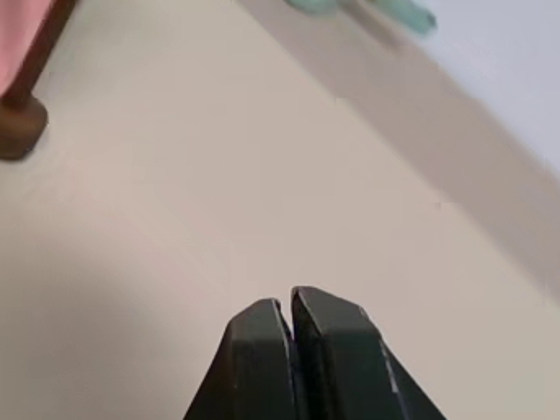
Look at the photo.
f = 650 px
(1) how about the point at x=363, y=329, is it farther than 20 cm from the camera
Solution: No
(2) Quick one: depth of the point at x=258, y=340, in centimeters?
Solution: Around 7.8 cm
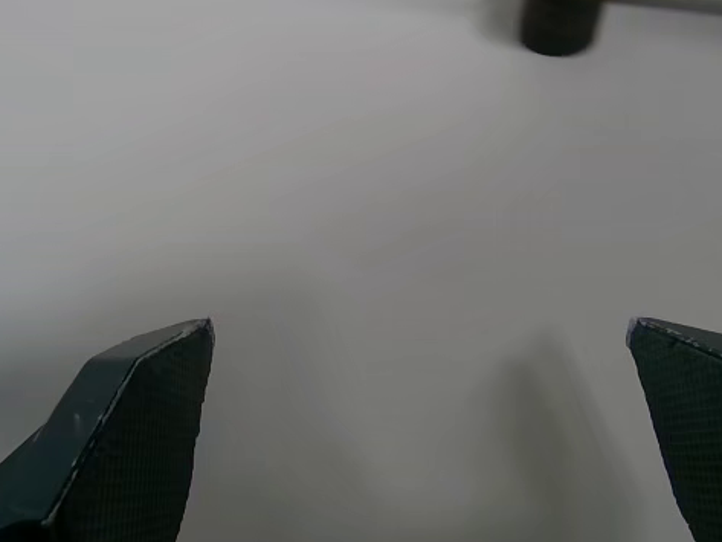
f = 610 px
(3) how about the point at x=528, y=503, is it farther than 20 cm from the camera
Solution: No
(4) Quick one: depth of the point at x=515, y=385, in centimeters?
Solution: Around 11.9 cm
